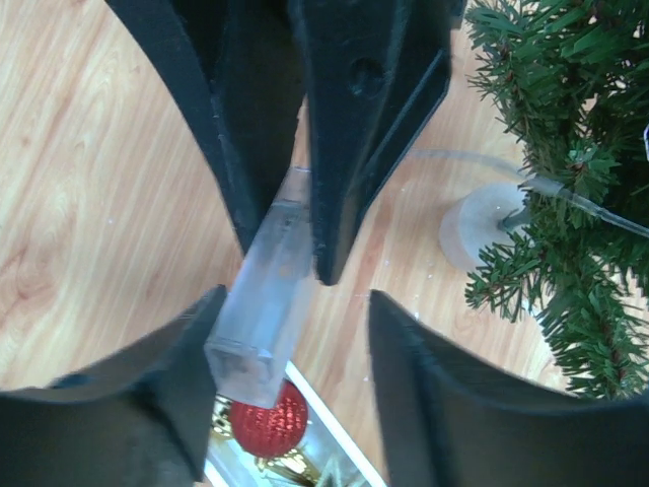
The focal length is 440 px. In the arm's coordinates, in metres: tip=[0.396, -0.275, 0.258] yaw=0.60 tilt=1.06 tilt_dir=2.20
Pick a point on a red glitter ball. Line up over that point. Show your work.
Red glitter ball: at (267, 428)
Going straight down, the gripper lands at: (296, 299)
Gap right in the image ≈ -0.027 m
Gap up in the image ≈ -0.081 m
Image right, in the arm's axes = (cos(yaw), sin(yaw)) = (cos(0.60), sin(0.60)) = (0.825, 0.565)
Image up, in the arm's axes = (-sin(yaw), cos(yaw)) = (-0.565, 0.825)
Move = gap right × image right + gap up × image up = -0.027 × (0.825, 0.565) + (-0.081) × (-0.565, 0.825) = (0.023, -0.082) m
Goal = tip + move = (0.396, -0.275) + (0.023, -0.082) = (0.419, -0.357) m
Length of the move = √(0.023² + (-0.082)²) = 0.085 m
Lined up before moving (within 0.02 m)? 0.085 ≥ 0.02, so no
